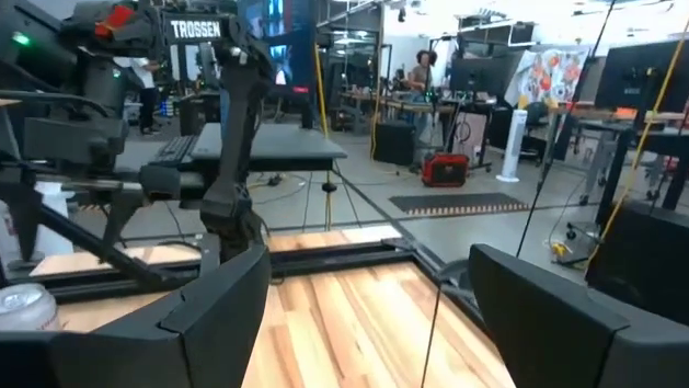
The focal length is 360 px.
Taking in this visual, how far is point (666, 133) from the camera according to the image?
2253 mm

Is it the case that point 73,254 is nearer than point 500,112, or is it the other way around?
point 73,254

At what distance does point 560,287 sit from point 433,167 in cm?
420.7

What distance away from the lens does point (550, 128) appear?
173.80 inches

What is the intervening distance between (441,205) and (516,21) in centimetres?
310.5

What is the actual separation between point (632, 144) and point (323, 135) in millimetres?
2379

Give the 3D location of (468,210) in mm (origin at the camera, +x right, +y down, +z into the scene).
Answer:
(1215, 167, 3502)

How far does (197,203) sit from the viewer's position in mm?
608

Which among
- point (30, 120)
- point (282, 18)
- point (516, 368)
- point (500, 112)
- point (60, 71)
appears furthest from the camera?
point (500, 112)

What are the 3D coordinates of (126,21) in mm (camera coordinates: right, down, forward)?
(-228, -181, 367)

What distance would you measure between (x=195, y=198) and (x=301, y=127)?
0.977 metres

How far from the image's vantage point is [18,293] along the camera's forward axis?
1.258ft

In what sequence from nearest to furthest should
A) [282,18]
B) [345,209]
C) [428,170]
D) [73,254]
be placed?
[73,254], [282,18], [345,209], [428,170]

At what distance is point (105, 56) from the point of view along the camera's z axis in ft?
1.202

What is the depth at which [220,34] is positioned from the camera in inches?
20.61

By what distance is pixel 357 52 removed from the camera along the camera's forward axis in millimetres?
5178

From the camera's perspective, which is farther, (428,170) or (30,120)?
(428,170)

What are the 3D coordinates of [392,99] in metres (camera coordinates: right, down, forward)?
(0.676, -1.331, 5.013)

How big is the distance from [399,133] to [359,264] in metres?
4.341

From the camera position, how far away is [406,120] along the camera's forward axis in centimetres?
519.5

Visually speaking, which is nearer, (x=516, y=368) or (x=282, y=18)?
(x=516, y=368)

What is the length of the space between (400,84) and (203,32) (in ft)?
15.923

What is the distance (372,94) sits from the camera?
17.048ft
